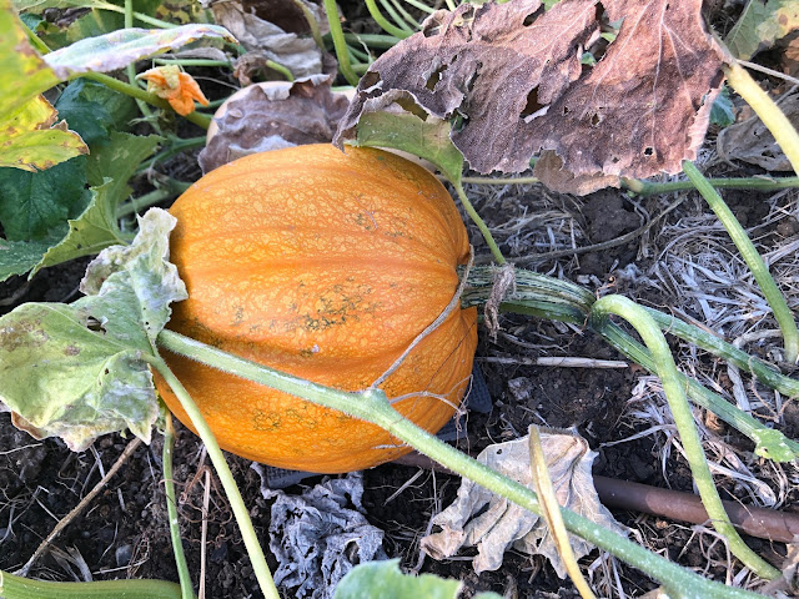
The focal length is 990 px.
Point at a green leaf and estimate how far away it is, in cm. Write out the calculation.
Location: (126, 48)
Edge pixels: (49, 63), (226, 30)
Size in the image = √((226 - 49)² + (63 - 30)²) = 180 px
Real size ≈ 12.8 cm
Distance = focal length × real size / size in the image = 990 × 12.8 / 180 = 70.4 cm
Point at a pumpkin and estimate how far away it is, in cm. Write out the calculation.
Location: (321, 300)
Edge pixels: (316, 145), (326, 472)
Size in the image = √((326 - 316)² + (472 - 145)²) = 327 px
Real size ≈ 26.8 cm
Distance = focal length × real size / size in the image = 990 × 26.8 / 327 = 81.1 cm
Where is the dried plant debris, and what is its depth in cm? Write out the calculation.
Location: (514, 521)
Edge pixels: (427, 550), (589, 471)
Size in the image = √((589 - 427)² + (550 - 471)²) = 180 px
Real size ≈ 15.8 cm
Distance = focal length × real size / size in the image = 990 × 15.8 / 180 = 86.9 cm
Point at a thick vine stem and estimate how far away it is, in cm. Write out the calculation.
Location: (684, 426)
Edge pixels: (619, 296), (759, 575)
Size in the image = √((759 - 619)² + (575 - 296)²) = 312 px
Real size ≈ 24.1 cm
Distance = focal length × real size / size in the image = 990 × 24.1 / 312 = 76.5 cm
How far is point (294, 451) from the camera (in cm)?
82.8
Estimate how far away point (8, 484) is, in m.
0.976
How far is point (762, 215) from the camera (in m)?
1.013
